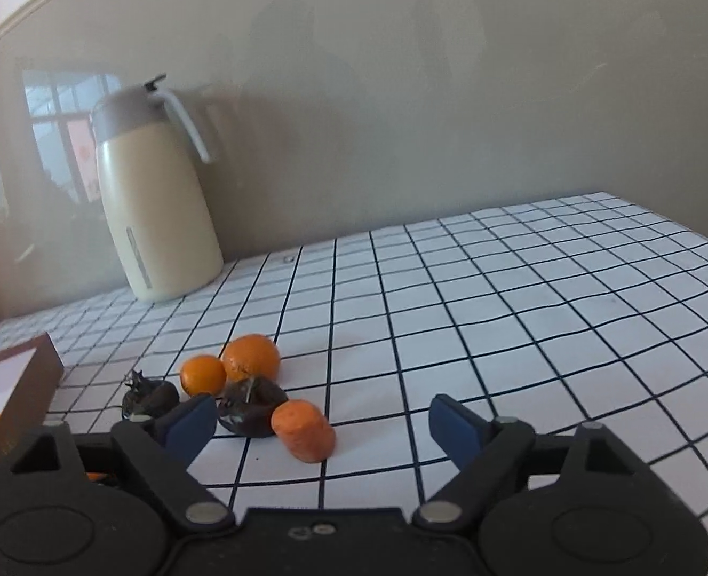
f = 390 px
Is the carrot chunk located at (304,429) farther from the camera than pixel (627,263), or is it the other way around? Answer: pixel (627,263)
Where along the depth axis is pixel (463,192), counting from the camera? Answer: 0.536 m
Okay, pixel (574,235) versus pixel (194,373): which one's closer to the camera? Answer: pixel (194,373)
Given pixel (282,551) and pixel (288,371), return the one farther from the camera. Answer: pixel (288,371)
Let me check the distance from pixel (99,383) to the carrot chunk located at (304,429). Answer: 0.241 m
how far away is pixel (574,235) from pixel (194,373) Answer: 0.403 m
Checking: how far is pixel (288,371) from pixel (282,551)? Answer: 0.234 m
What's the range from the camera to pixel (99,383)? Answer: 0.305 m
